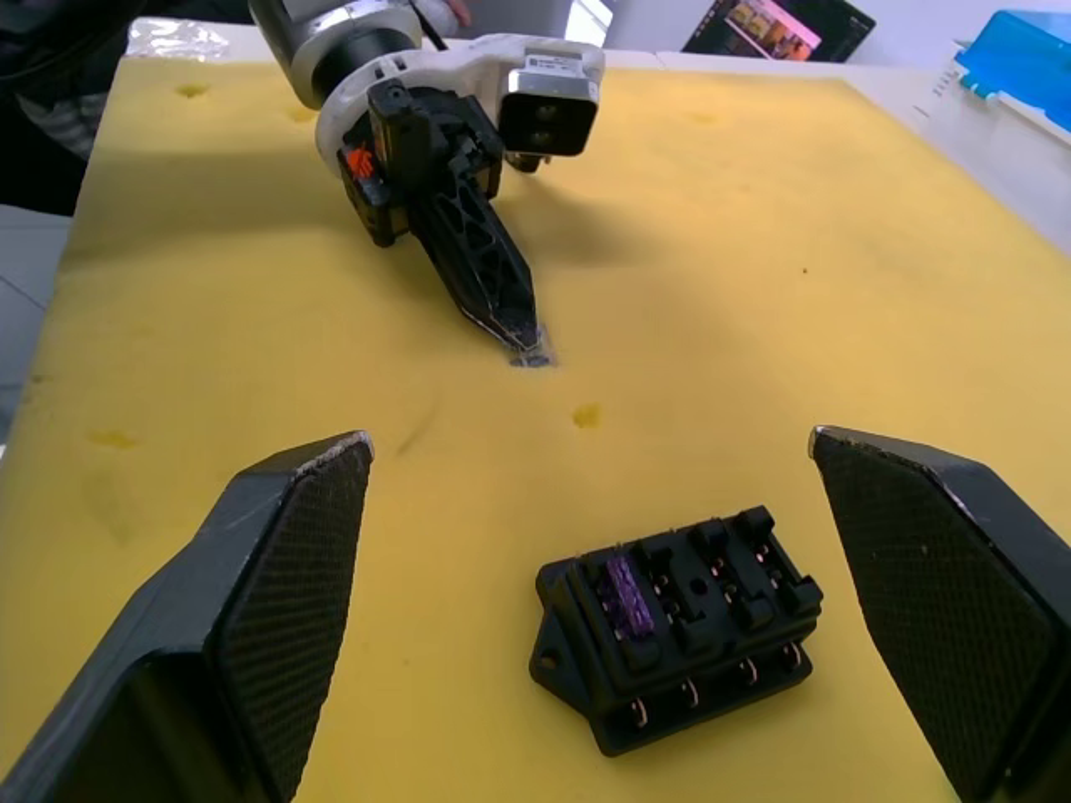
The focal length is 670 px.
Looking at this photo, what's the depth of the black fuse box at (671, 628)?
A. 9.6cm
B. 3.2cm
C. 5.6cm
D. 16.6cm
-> D
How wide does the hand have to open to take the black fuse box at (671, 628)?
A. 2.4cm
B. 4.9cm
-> B
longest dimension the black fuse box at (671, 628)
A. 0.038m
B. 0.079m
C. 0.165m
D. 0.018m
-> B
